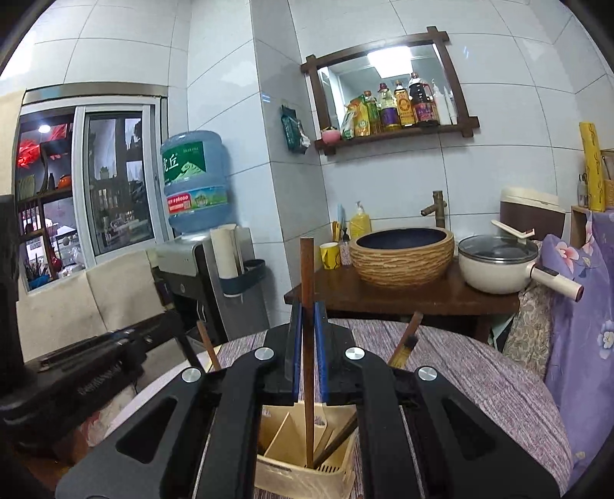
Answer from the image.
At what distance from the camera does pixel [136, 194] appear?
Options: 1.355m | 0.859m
0.859m
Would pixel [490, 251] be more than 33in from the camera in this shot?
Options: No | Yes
No
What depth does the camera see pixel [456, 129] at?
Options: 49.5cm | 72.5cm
72.5cm
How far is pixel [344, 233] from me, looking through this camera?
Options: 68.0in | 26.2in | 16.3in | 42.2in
42.2in
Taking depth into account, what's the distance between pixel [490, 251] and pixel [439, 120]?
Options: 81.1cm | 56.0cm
56.0cm
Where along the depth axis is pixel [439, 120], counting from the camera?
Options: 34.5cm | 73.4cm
73.4cm
